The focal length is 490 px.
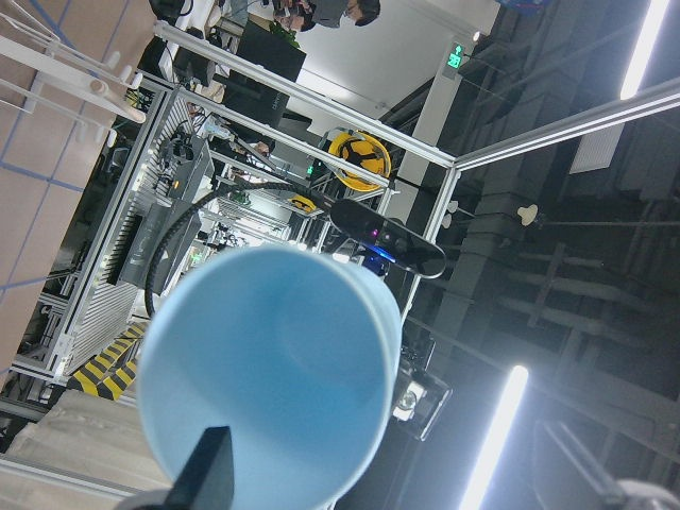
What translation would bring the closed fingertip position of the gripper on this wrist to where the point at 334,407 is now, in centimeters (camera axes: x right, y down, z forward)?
(-1.6, 0.3, 3.7)

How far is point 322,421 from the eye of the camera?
192 mm

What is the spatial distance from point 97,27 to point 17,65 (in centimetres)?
26.5

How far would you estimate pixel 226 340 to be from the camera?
7.47 inches

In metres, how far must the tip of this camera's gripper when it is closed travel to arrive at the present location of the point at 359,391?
0.038

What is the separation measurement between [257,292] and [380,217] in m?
0.152

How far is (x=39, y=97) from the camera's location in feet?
2.693

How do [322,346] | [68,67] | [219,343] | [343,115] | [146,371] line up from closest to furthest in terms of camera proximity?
[146,371]
[219,343]
[322,346]
[68,67]
[343,115]

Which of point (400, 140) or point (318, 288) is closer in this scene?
point (318, 288)

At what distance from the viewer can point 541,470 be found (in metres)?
0.141

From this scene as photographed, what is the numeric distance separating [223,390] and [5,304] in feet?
3.489

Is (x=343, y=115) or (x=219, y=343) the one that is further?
(x=343, y=115)

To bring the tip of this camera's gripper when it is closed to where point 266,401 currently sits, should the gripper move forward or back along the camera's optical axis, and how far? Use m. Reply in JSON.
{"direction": "forward", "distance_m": 0.032}

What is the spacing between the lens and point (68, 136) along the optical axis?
39.71 inches

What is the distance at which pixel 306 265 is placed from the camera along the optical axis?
0.188m

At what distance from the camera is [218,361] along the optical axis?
0.609ft

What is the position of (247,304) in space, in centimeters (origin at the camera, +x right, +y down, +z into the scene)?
(-3.9, 2.0, 19.5)

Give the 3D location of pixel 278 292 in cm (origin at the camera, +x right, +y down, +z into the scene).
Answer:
(-2.7, 1.6, 20.5)

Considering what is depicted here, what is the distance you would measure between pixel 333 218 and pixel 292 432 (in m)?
0.185

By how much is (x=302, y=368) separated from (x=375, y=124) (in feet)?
4.123

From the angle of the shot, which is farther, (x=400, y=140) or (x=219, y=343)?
(x=400, y=140)

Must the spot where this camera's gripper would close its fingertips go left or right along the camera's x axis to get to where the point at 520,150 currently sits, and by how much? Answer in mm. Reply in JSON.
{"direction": "right", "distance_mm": 407}

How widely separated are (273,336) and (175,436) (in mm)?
61

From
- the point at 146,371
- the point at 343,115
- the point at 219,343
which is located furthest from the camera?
the point at 343,115

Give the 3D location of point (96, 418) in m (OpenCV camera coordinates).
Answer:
(-0.921, 0.608, 1.818)

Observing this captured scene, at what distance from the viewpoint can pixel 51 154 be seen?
0.969 m

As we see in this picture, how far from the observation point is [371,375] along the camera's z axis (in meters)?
0.200
